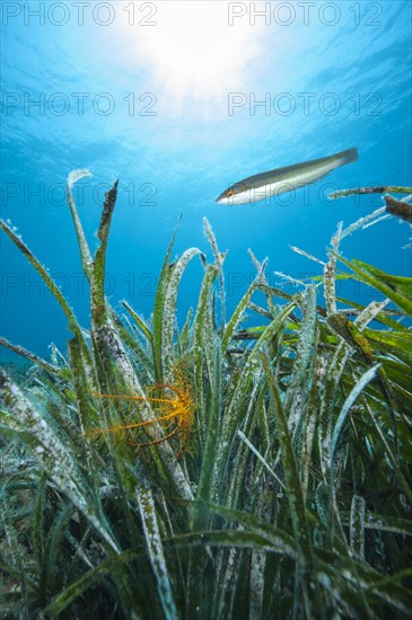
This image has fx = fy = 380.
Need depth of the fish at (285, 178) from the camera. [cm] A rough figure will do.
41 cm
